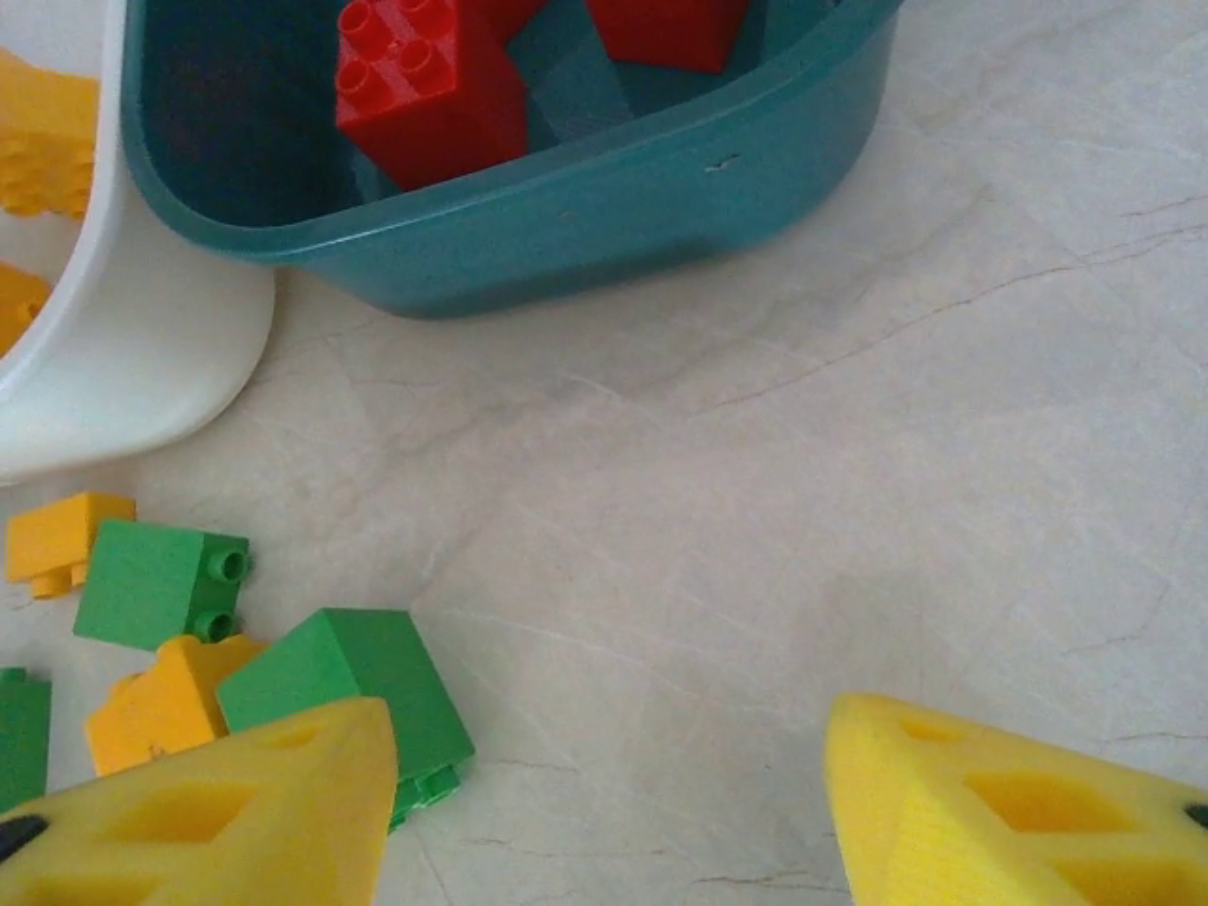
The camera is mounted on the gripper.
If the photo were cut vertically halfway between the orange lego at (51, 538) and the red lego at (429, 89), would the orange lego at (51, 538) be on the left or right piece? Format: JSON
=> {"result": "left"}
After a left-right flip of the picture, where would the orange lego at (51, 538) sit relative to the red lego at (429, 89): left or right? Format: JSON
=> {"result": "right"}
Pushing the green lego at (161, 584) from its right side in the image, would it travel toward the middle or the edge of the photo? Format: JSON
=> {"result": "the edge"}
